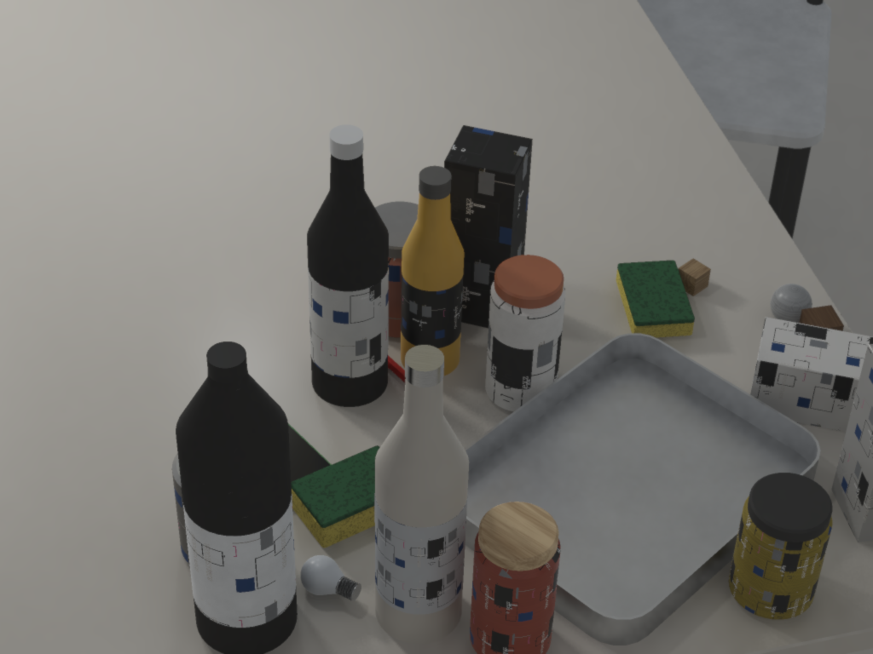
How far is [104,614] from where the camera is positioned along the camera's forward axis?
1.53 m

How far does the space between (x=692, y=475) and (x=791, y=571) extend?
195 mm

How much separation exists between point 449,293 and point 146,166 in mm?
494

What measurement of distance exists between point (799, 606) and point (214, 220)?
78.5 cm

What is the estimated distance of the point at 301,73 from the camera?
2165mm

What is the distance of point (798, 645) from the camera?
5.013 ft

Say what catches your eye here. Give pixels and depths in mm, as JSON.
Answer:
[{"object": "jar", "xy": [523, 329], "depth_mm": 1652}, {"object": "box", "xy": [488, 209], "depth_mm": 1721}]

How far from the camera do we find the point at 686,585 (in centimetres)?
154.1

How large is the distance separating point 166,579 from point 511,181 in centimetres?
49.5

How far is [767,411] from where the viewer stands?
66.85 inches

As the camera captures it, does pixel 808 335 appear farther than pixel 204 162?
No

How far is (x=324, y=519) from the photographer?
157.7 cm

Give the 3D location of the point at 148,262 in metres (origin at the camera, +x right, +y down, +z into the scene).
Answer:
(-0.308, -0.069, 1.890)

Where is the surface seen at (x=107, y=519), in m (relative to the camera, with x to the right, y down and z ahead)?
(-0.301, 0.176, 1.617)

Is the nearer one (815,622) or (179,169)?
(815,622)

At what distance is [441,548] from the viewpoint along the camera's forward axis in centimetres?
144.1

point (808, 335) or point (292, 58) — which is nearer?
point (808, 335)

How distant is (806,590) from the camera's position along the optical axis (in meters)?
1.52
